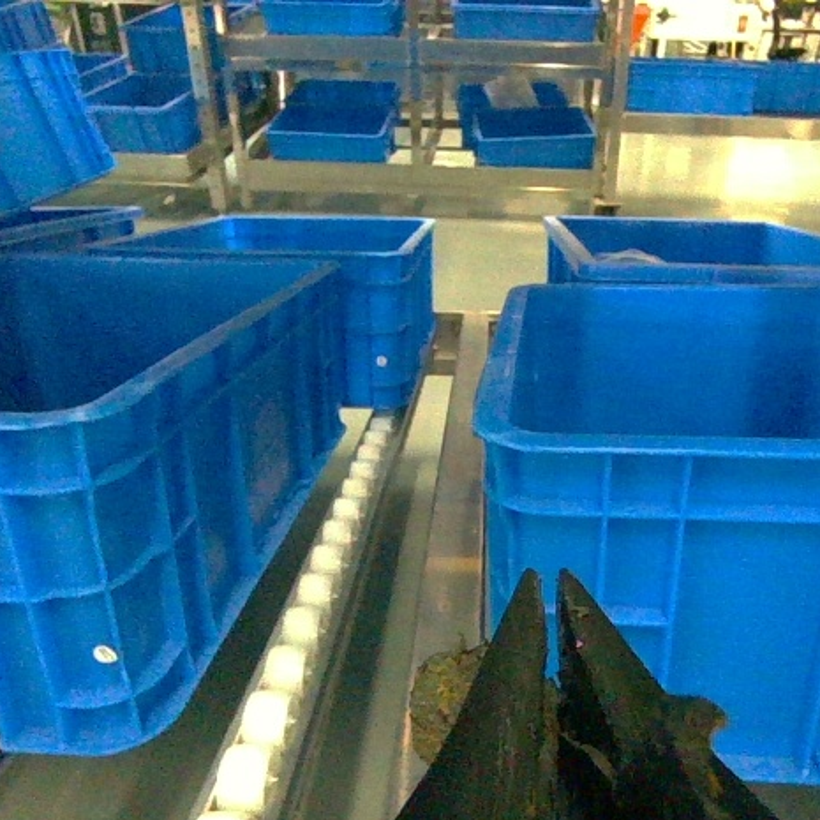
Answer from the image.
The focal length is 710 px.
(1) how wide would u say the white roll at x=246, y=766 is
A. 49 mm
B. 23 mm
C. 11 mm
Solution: B. 23 mm
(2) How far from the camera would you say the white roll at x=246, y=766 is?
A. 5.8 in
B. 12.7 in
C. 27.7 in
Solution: B. 12.7 in
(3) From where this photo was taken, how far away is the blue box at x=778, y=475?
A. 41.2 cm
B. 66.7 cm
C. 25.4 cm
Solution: C. 25.4 cm
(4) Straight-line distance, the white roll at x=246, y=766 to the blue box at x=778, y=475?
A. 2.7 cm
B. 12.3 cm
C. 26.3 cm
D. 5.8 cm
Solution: C. 26.3 cm
